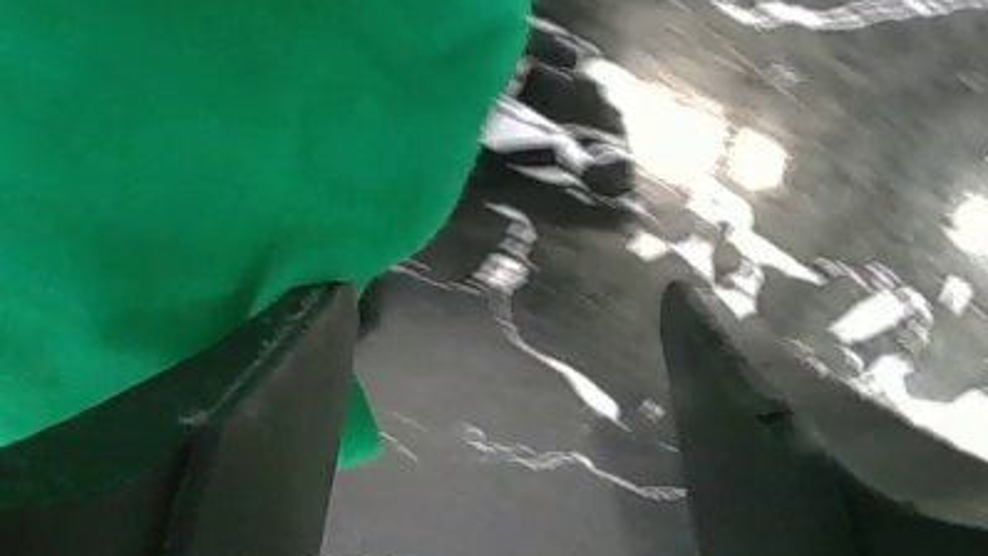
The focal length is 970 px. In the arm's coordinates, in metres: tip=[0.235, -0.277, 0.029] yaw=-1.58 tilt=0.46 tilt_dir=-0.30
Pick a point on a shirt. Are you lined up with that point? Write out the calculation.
Shirt: pixel (43, 1)
Going straight down, the gripper lands at: (493, 252)
Gap right in the picture ≈ -0.062 m
Gap up in the picture ≈ 0.046 m
Picture right, in the arm's axes = (cos(yaw), sin(yaw)) = (cos(-1.58), sin(-1.58)) = (-0.009, -1.000)
Picture up, in the arm's axes = (-sin(yaw), cos(yaw)) = (1.000, -0.009)
Move = gap right × picture right + gap up × picture up = -0.062 × (-0.009, -1.000) + 0.046 × (1.000, -0.009) = (0.047, 0.062) m
Target = tip + move = (0.235, -0.277) + (0.047, 0.062) = (0.282, -0.215) m
Length of the move = √(0.047² + 0.062²) = 0.078 m
Lined up (within 0.02 m)? 0.078 ≥ 0.02, so no
